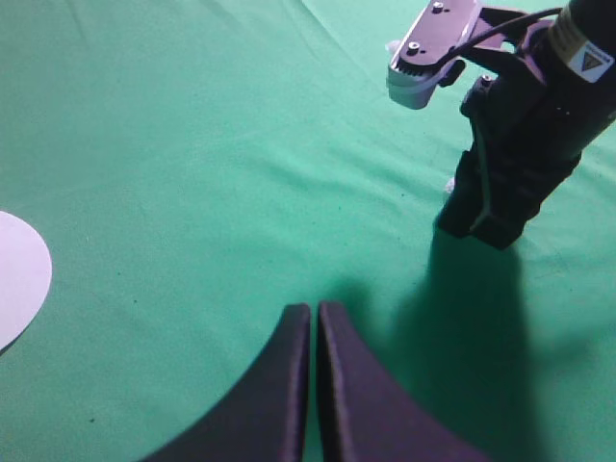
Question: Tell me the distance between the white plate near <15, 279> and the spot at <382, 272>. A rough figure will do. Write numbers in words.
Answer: two hundred thirty-five millimetres

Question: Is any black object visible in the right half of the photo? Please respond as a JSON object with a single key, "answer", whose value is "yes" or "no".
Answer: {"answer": "yes"}

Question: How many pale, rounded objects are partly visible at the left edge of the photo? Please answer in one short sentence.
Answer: There is one pale, rounded object at the left edge.

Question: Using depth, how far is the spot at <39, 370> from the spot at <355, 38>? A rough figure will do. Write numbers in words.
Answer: three hundred ninety-four millimetres

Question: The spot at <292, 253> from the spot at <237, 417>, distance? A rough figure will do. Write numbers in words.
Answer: two hundred fifty-nine millimetres

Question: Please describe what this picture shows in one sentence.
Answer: The picture shows a green surface with part of a pale, rounded object at the left edge and a black mechanical part with grey pieces at the upper right.

